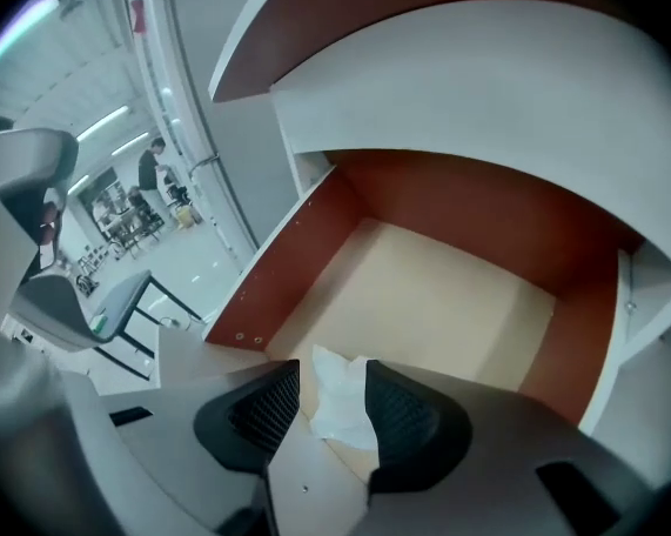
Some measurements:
### Check whether the distance from the camera to the spot at (442, 160) is below 20 cm. Return JSON.
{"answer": true}

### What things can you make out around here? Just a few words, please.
Open drawer, white tissue-like item, gripper fingers, chair, person

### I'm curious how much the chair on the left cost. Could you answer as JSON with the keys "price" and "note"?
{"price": null, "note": "The photo can't show what the chair cost."}

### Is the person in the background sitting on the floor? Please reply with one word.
No

### How far away does the spot at (349, 270) sit from the point where this was shot? Give it in cm. Return JSON.
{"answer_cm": 22.9}

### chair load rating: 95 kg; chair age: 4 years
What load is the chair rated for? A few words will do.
Rated for 95 kg

### Need the farther of the spot at (314, 225) and the spot at (212, 161) from the camera. Return JSON.
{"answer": "spot at (212, 161)"}

### Quick sanity check: the open drawer at (294, 258) more than 10 cm out from the camera? Return JSON.
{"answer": true}

